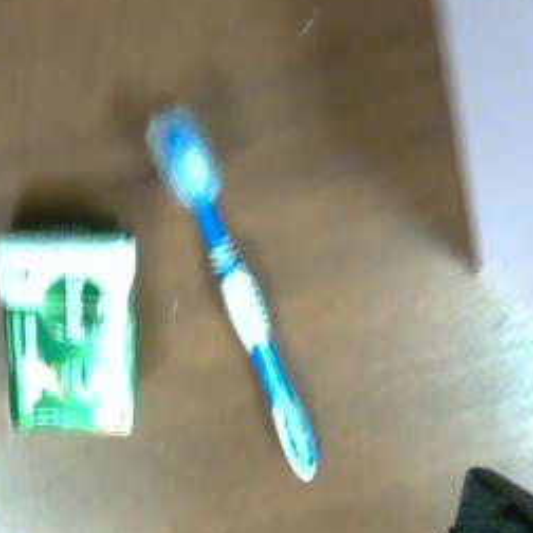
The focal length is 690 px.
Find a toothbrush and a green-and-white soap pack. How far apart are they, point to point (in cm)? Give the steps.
Toothbrush: at (185, 159), depth ≈ 26.9 cm
Green-and-white soap pack: at (62, 271), depth ≈ 27.3 cm
Difference in the image plane ≈ 6.5 cm
Depth difference = 27.3 - 26.9 = 0.4 cm
Distance = √(difference in the image plane² + depth difference²) = √(6.5² + 0.4²) = 6.5 cm
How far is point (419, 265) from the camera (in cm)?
30.7
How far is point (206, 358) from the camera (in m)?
0.320
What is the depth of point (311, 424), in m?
0.333
